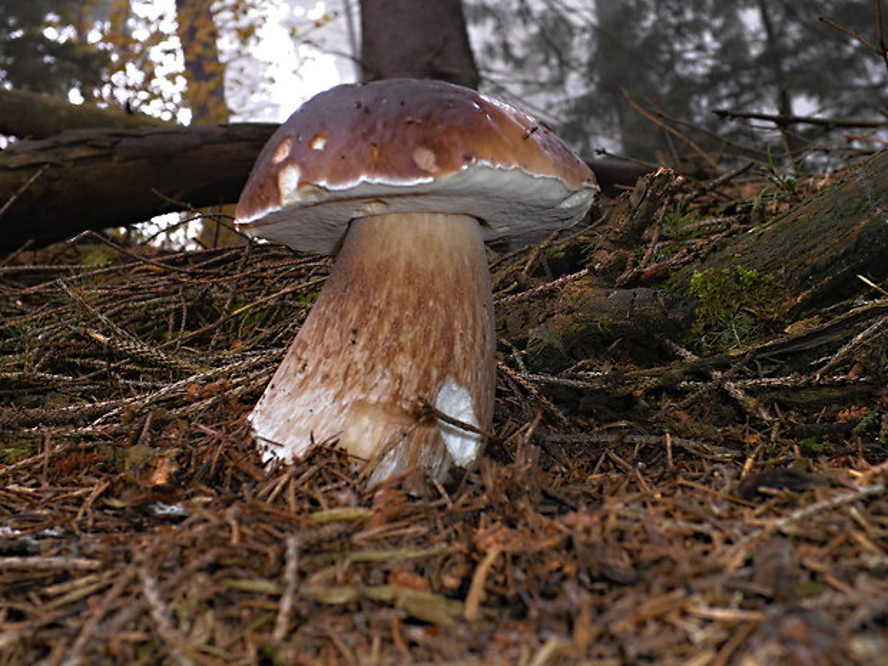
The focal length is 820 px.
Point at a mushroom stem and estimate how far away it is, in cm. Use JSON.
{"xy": [391, 351], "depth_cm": 33.9}
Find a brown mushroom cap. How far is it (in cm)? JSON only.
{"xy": [411, 165], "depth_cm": 29.5}
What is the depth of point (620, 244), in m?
0.428
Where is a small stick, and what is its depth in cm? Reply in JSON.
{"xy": [288, 589], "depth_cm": 23.2}
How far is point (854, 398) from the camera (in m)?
0.347
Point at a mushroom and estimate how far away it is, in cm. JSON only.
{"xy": [400, 262], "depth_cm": 35.3}
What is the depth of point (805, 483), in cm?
26.8
